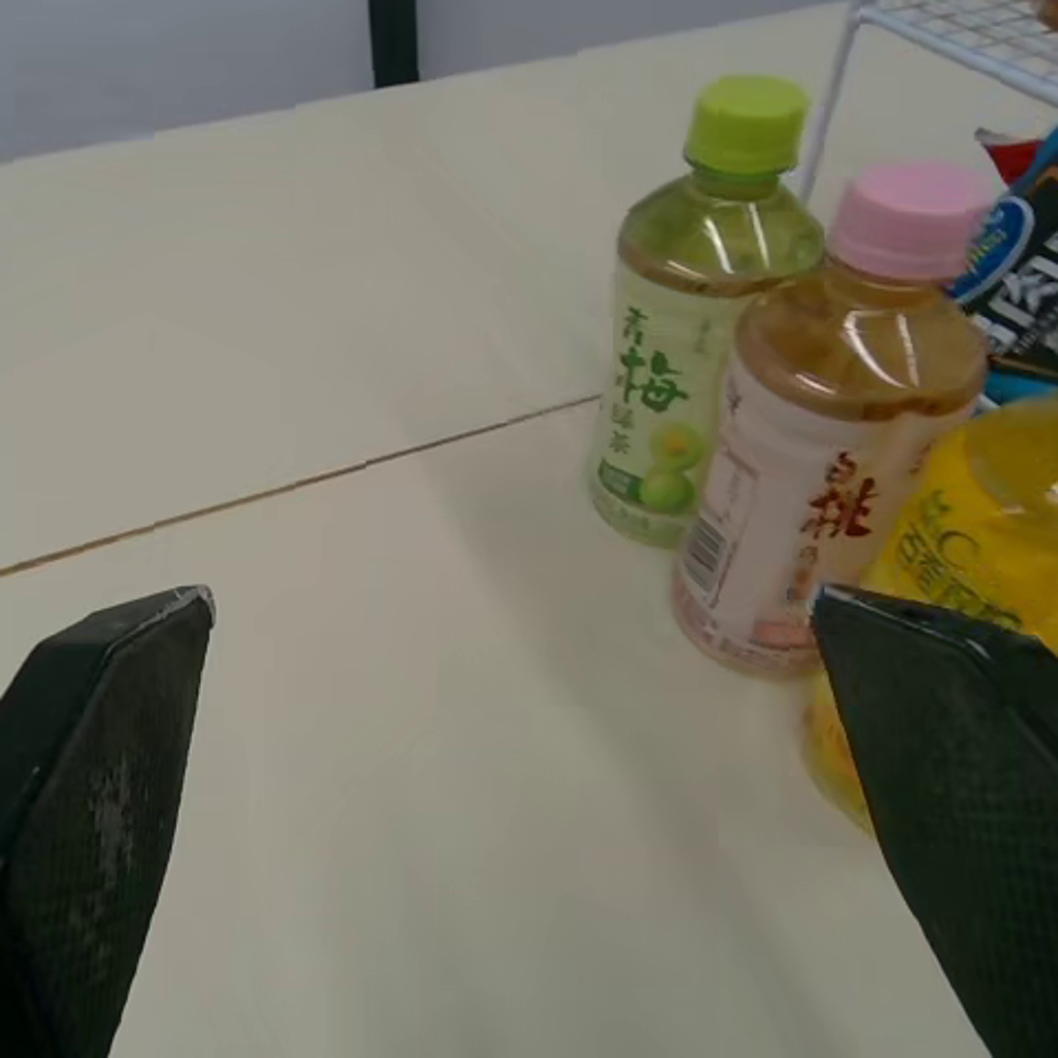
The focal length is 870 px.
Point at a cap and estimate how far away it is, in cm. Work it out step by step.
Location: (748, 120)
Edges: (692, 112), (799, 135)
Span in the image = √((799 - 692)² + (135 - 112)²) = 109 px
Real span ≈ 2.8 cm
Depth = focal length × real span / span in the image = 870 × 2.8 / 109 = 22.3 cm
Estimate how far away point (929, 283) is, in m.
0.191
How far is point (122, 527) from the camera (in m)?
0.351
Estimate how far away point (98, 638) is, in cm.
7.7
